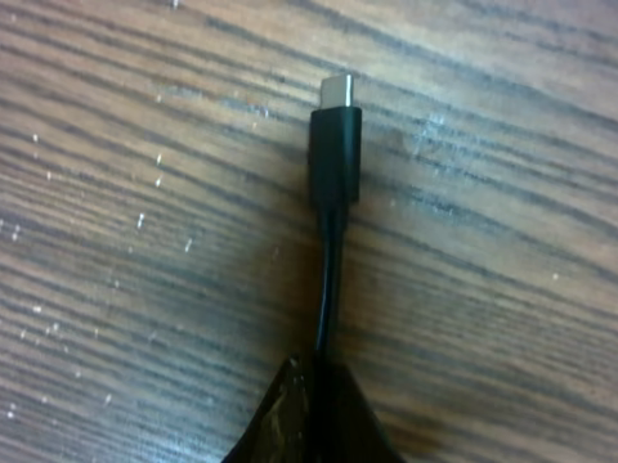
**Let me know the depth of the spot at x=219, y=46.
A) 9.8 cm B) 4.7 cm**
A

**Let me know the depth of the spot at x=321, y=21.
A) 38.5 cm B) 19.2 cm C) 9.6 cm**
C

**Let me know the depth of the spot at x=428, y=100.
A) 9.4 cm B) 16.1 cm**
A

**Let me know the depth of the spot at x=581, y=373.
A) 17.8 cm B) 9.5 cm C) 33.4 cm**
B

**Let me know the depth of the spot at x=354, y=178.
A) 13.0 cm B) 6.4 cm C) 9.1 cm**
C

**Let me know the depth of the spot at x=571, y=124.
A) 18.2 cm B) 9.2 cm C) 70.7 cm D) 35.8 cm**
B

